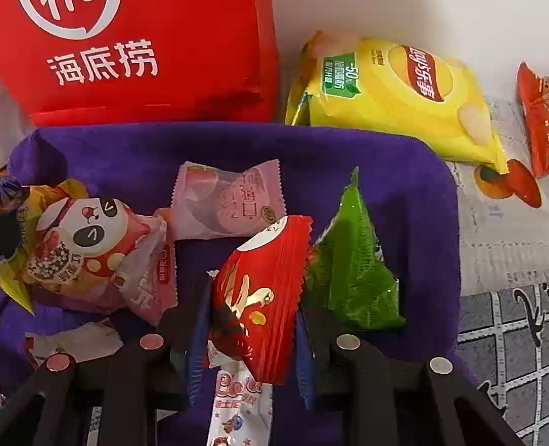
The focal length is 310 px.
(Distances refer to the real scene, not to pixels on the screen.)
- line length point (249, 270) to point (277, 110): 5.9 inches
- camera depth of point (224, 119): 8.0 inches
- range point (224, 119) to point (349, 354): 6.8 inches
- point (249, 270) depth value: 4.0 inches
